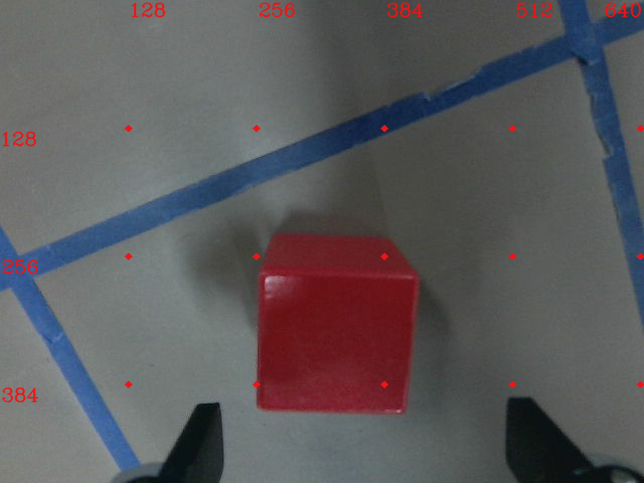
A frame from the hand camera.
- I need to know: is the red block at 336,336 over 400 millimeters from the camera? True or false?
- False
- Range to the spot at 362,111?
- ~176 millimeters
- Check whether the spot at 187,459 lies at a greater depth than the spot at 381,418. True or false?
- False
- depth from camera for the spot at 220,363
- ~199 millimeters
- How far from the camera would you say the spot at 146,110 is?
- ~172 millimeters
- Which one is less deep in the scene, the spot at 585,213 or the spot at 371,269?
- The spot at 371,269
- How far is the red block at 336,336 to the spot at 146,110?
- ~108 millimeters
